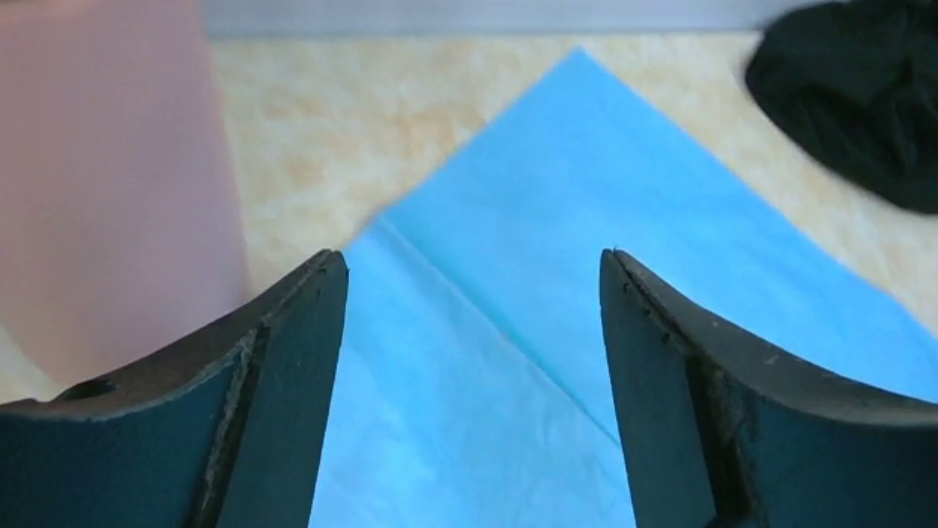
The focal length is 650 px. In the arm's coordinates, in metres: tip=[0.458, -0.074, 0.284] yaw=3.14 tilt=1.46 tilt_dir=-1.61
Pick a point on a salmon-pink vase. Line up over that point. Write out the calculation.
Salmon-pink vase: pixel (27, 95)
Spot straight below the gripper: (356, 466)
Offset right in the image ≈ -0.110 m
Offset up in the image ≈ 0.040 m
Image right, in the arm's axes = (cos(yaw), sin(yaw)) = (cos(3.14), sin(3.14)) = (-1.000, 0.002)
Image up, in the arm's axes = (-sin(yaw), cos(yaw)) = (-0.002, -1.000)
Move = offset right × image right + offset up × image up = -0.110 × (-1.000, 0.002) + 0.040 × (-0.002, -1.000) = (0.110, -0.040) m
New position = tip + move = (0.458, -0.074) + (0.110, -0.040) = (0.568, -0.114) m
Distance to move = √(0.110² + (-0.040)²) = 0.117 m
Lined up to begin with (within 0.02 m)? 0.117 ≥ 0.02, so no
